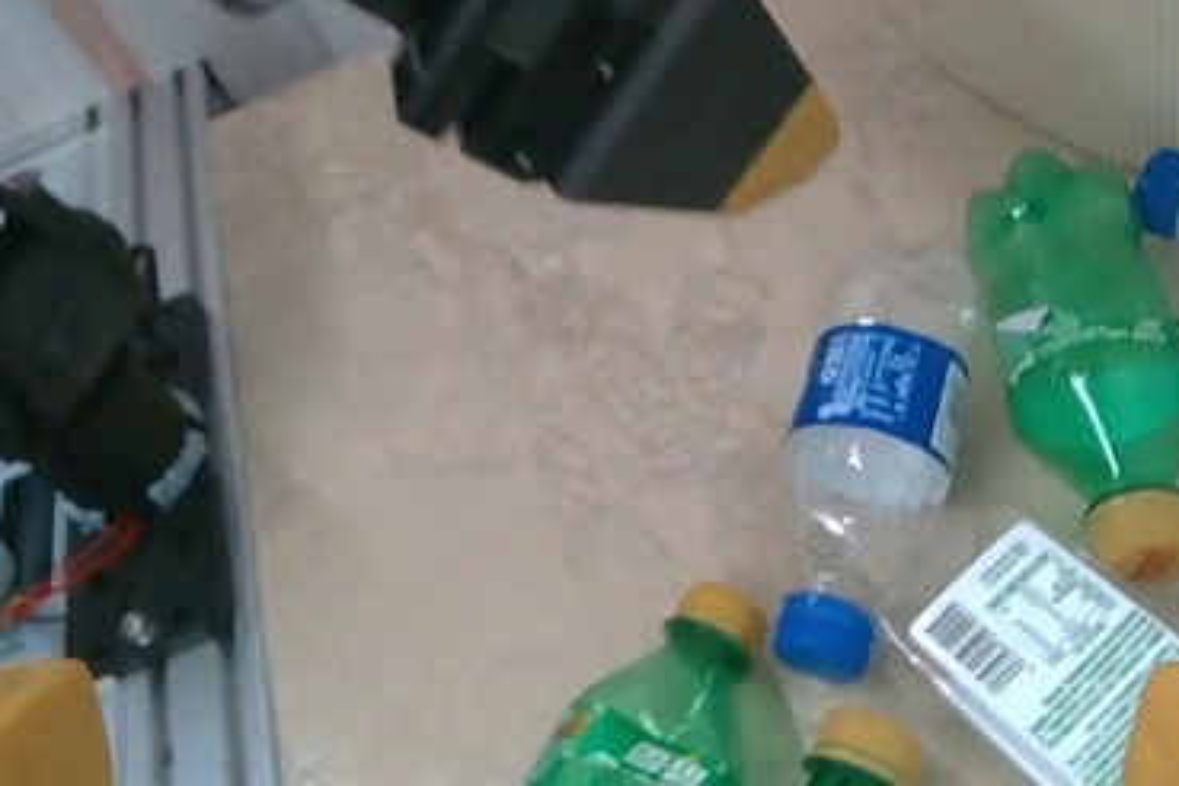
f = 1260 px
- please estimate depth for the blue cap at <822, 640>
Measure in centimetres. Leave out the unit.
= 39.0
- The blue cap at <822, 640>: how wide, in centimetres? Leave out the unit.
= 3.0
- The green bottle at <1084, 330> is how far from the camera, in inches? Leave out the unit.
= 15.9
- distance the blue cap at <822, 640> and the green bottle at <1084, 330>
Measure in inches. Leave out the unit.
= 5.1
